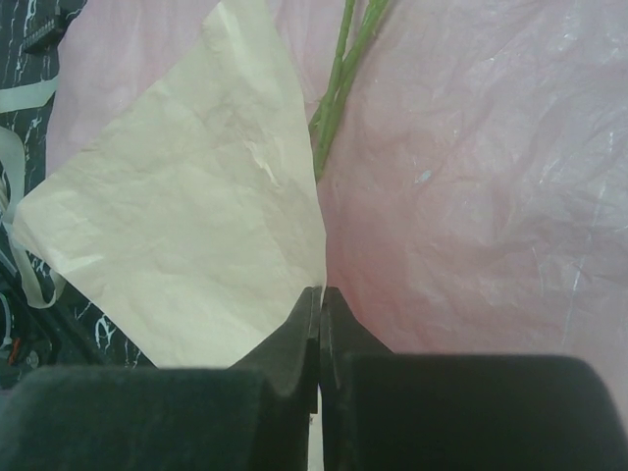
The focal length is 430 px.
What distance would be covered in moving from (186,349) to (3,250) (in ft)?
1.423

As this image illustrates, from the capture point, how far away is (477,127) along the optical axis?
0.196 metres

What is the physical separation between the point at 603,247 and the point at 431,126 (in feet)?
0.306

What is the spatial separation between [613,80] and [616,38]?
0.017m

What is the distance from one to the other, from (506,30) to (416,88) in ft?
0.153

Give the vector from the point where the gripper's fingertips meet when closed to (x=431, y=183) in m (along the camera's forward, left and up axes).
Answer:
(0.059, -0.055, 0.046)

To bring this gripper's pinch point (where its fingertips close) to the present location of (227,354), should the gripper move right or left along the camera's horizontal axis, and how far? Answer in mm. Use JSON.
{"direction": "left", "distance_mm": 45}

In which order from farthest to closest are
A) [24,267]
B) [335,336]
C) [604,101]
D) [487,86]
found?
[24,267] → [487,86] → [604,101] → [335,336]

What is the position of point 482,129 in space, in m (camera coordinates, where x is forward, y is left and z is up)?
(0.194, -0.078, 0.049)

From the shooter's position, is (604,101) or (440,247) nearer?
(604,101)

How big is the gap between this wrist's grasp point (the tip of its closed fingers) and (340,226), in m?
0.094

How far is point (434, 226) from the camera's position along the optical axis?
8.13 inches

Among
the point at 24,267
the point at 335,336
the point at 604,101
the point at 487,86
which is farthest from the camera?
the point at 24,267

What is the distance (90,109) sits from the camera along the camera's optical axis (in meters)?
0.391

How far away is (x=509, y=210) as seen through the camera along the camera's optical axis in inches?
7.36

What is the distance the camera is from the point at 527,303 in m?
0.182

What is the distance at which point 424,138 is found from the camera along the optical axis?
0.211 meters

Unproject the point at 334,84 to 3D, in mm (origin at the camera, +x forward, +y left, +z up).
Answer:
(235, -11, 83)

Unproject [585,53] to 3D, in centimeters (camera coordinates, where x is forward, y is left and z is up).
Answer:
(17.1, -11.2, 7.5)

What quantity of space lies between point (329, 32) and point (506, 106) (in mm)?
113

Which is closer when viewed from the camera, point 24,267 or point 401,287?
point 401,287

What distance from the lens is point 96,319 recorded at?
0.394 metres

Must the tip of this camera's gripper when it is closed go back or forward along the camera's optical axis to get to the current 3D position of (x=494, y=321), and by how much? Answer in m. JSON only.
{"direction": "forward", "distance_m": 0.040}

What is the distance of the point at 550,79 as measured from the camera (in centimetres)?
17.9

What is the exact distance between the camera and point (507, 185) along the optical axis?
7.38 inches

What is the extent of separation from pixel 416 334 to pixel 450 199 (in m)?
0.068

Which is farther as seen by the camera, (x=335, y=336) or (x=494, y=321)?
(x=494, y=321)
